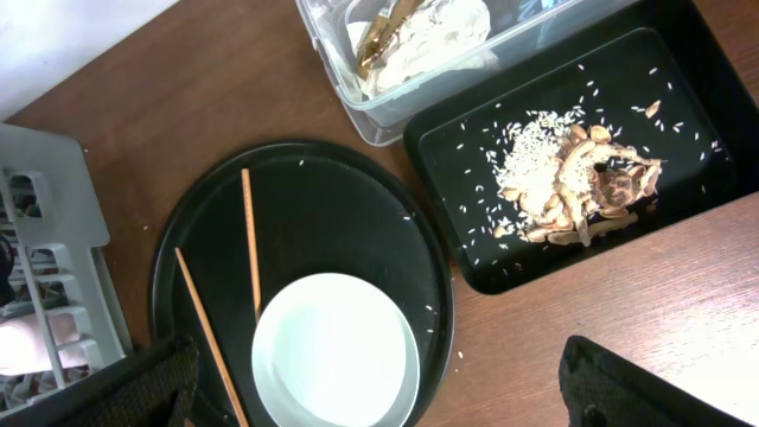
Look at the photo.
How far does the hand have to reach forward to get level with the black rectangular tray at (652,36)? Report lengths in cm. Digits only. 33.2
Check: the black rectangular tray at (652,36) lies to the left of the end effector? (Y/N) N
wrist cam: the black rectangular tray at (652,36) above or below the jaws' center line, how far
Report lengths in cm. Digits only. Use signs: + is down. -7.3
